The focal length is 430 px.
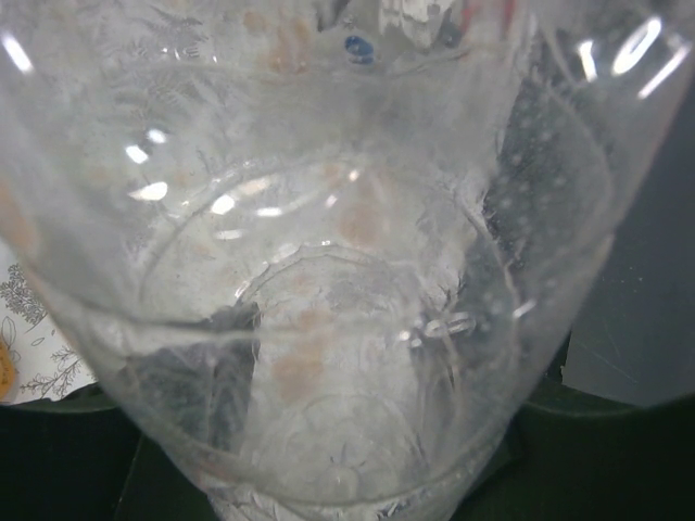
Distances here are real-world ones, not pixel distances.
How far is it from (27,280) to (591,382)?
495 millimetres

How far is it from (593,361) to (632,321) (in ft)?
0.234

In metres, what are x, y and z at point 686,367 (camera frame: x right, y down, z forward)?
(0.370, 0.110, 0.448)

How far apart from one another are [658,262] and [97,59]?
2.149 ft

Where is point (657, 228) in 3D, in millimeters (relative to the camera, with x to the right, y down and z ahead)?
(366, -41, 484)

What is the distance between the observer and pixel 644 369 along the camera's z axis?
43.3cm

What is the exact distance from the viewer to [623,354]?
43.0cm

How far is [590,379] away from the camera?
412mm

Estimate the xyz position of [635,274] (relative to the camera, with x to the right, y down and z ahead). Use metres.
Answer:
(0.324, 0.010, 0.459)

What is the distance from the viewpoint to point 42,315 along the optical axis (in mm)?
305

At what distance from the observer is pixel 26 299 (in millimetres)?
305

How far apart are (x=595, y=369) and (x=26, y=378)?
1.600 ft

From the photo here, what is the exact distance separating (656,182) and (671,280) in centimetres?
11.9

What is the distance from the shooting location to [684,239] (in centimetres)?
49.0

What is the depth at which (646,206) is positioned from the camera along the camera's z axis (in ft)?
1.598

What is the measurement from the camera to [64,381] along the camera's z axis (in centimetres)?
29.8

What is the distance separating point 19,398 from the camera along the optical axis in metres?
0.290
